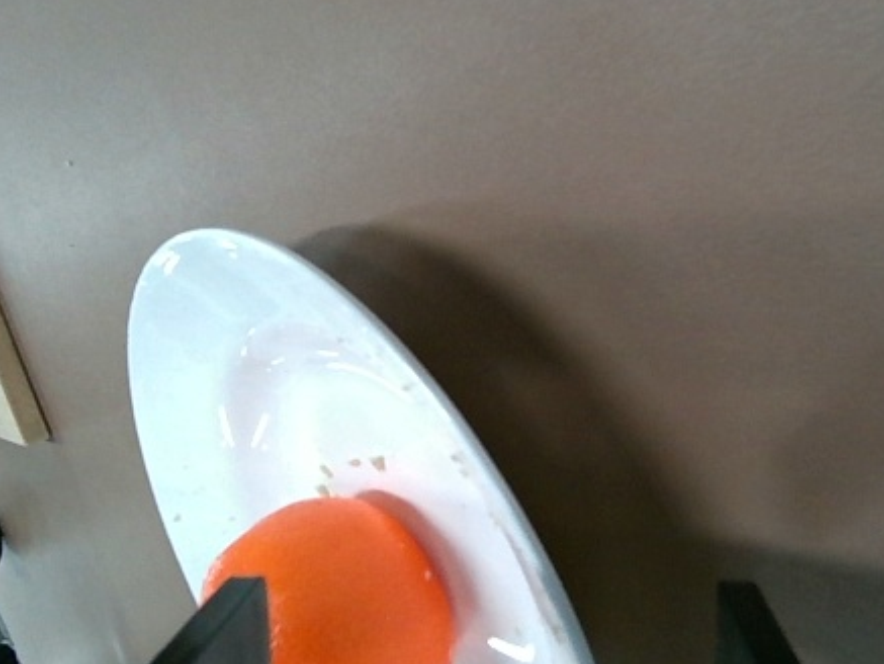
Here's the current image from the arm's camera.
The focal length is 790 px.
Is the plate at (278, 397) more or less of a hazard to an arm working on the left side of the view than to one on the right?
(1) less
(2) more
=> 2
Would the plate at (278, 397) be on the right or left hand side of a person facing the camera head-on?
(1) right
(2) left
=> 1
